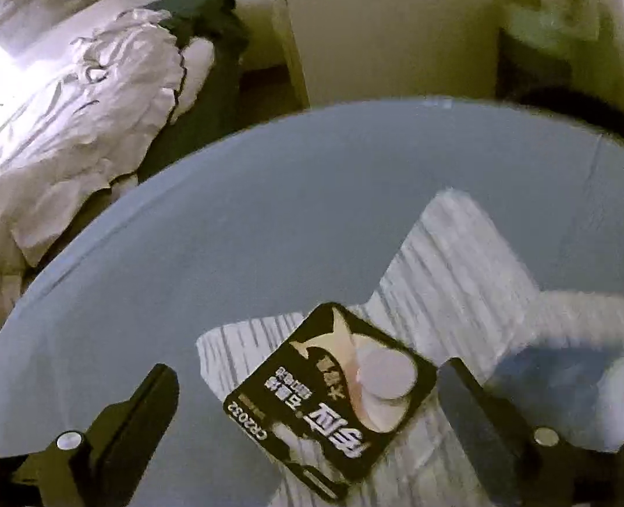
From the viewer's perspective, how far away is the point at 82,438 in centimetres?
6.4

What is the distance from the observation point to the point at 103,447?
6.5 centimetres

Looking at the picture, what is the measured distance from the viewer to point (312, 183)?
200 millimetres

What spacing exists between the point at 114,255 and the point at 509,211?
0.724 ft

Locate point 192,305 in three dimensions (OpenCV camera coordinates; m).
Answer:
(-0.056, 0.024, 0.159)

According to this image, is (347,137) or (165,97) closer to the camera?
(347,137)

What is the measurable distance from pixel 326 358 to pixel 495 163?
15.6 cm

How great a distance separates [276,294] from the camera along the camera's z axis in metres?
0.158

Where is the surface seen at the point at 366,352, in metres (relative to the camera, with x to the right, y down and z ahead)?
(0.019, 0.034, 0.121)

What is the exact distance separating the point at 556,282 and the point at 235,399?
14.7cm

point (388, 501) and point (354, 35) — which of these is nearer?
point (388, 501)

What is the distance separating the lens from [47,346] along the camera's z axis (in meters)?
0.151

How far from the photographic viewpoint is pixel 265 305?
15.5cm

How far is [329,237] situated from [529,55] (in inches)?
19.17

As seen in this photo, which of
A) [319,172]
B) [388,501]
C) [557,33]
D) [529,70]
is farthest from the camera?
[529,70]

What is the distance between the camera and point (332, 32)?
1.665 feet

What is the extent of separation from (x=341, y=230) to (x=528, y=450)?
13.2 centimetres

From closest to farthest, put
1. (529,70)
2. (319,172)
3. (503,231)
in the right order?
(503,231) → (319,172) → (529,70)

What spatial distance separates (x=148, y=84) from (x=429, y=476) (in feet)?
2.770

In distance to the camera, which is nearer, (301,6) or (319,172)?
(319,172)

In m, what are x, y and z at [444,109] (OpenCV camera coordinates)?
(0.096, -0.106, 0.233)

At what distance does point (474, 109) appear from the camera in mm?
230

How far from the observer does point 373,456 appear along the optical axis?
0.103 metres
